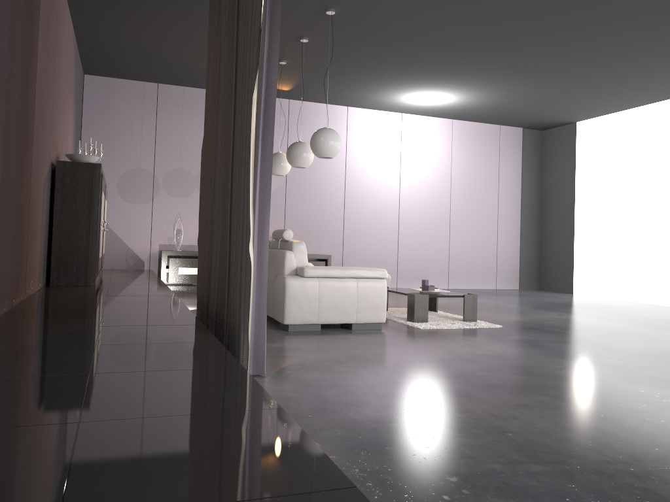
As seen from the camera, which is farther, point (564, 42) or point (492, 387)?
point (564, 42)

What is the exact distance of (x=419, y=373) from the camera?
11.1ft

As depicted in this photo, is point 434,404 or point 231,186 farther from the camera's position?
point 231,186

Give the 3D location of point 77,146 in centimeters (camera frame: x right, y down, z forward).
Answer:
(-341, -100, 767)

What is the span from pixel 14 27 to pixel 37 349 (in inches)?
73.3

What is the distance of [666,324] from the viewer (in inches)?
242

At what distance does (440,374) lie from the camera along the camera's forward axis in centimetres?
337

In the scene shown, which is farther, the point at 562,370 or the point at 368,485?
the point at 562,370

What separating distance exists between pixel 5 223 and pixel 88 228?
199 centimetres

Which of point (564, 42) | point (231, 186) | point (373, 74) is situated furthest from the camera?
point (373, 74)

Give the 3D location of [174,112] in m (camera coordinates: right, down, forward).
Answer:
(-2.38, -1.64, 8.58)

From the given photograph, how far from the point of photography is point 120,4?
5648 millimetres

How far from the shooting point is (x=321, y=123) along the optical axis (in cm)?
939

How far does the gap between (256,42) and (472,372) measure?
7.35ft

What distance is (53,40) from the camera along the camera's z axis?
471 centimetres

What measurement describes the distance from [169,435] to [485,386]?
2.21 m

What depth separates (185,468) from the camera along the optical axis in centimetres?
112

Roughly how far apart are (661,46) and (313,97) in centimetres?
473

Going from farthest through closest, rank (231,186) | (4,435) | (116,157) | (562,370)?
(116,157), (562,370), (231,186), (4,435)

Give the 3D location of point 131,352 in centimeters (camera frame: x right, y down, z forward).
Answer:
(-78, 50, 222)

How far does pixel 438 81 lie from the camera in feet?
26.0

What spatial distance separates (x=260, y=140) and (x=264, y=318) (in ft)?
3.19

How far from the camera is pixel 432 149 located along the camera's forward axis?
10.1 m
